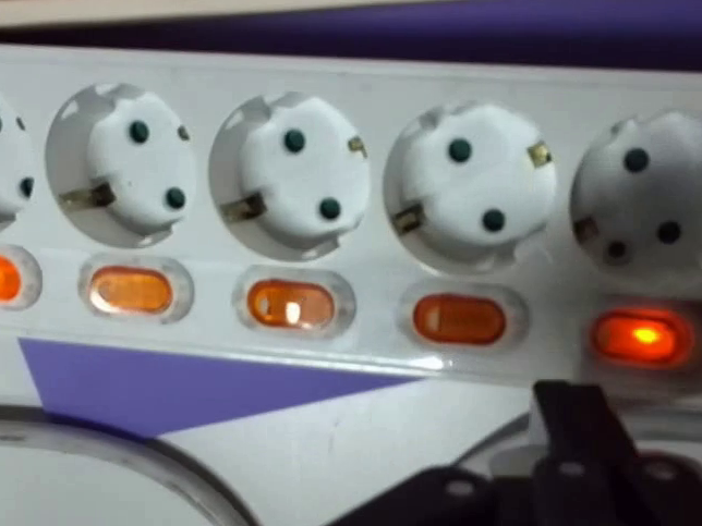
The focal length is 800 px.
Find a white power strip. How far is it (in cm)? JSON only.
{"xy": [484, 206], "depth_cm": 19.6}
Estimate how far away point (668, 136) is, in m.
0.184
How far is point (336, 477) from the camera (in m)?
0.249
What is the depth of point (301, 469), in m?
0.250
